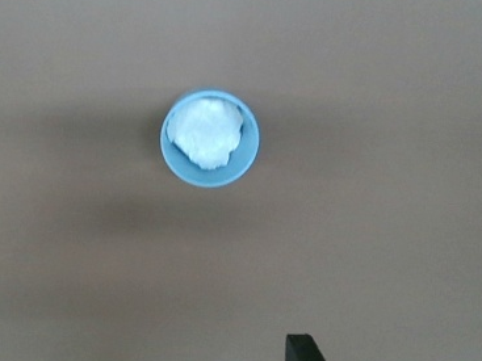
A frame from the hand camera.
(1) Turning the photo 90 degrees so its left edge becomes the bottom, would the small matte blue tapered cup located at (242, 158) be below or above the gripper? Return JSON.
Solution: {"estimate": "above"}
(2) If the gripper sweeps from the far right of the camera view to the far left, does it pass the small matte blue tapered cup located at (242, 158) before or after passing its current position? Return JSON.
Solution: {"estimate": "before"}
